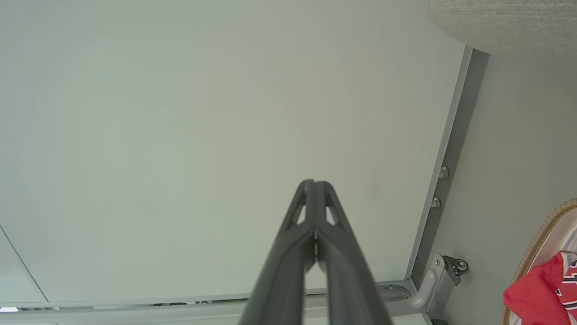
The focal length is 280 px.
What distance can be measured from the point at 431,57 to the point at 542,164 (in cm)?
30.6

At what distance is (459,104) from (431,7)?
1.527 feet

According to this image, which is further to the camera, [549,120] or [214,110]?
[214,110]

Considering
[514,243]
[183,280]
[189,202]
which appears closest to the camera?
[514,243]

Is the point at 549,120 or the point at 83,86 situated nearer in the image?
the point at 549,120

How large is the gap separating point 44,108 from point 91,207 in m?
0.256

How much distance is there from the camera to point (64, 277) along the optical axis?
2.692 feet

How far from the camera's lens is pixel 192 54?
585mm

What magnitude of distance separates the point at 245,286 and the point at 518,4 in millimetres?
913

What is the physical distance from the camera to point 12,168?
0.656 metres

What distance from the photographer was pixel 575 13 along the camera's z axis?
0.463 ft

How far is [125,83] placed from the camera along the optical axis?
0.598 m

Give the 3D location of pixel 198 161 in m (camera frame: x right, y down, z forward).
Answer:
(-0.216, -0.001, 0.689)

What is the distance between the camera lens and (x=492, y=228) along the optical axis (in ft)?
1.998

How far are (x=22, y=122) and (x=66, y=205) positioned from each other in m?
0.218

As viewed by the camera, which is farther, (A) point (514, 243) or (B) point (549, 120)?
(A) point (514, 243)

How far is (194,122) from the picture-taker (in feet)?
2.121

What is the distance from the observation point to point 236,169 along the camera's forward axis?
705 mm

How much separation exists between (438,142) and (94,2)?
80.4cm

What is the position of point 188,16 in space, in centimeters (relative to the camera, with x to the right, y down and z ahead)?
(-19.5, -28.5, 55.6)

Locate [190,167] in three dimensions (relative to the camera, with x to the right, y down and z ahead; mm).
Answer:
(-236, 12, 692)

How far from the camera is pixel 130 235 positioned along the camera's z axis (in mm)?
770

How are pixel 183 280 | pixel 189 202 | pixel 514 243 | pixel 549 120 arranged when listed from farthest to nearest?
pixel 183 280
pixel 189 202
pixel 514 243
pixel 549 120
